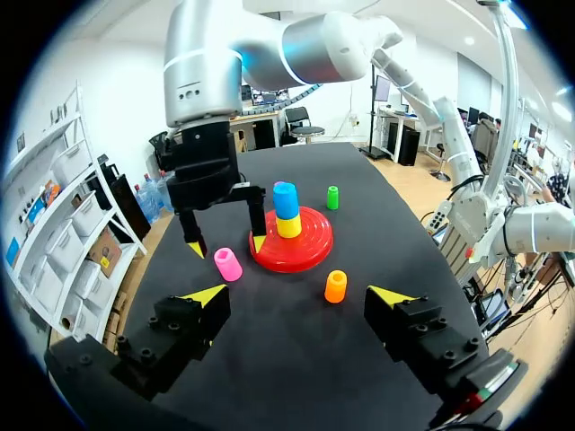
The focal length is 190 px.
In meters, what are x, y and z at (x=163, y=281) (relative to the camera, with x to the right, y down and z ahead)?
(-0.288, 0.134, 0.320)

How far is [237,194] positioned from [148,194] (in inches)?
87.05

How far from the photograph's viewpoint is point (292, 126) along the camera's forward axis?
230.1 centimetres

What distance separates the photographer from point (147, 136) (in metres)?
1.813

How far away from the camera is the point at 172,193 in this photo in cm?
15.4

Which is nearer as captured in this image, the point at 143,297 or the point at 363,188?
the point at 143,297

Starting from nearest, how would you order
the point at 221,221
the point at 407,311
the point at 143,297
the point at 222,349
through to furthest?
the point at 407,311 < the point at 222,349 < the point at 143,297 < the point at 221,221

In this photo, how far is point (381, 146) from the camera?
2.868 m

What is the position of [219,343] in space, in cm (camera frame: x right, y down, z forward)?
(-11.9, 19.3, 23.1)

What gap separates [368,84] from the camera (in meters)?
2.649

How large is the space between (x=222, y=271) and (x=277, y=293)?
105 millimetres

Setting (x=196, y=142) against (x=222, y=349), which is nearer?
(x=196, y=142)

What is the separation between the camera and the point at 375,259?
336mm

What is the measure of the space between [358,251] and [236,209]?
0.334 meters

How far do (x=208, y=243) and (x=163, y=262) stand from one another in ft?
0.418

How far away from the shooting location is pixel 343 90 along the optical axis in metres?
2.735

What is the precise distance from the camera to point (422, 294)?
0.259 metres

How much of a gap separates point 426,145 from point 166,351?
4143 mm

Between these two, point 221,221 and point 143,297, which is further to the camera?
point 221,221

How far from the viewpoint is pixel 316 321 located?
0.257 m

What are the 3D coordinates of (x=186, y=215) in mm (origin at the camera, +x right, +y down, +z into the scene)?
(-157, -6, 239)

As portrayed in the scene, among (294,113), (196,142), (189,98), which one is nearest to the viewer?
(189,98)

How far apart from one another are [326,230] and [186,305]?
0.332 meters
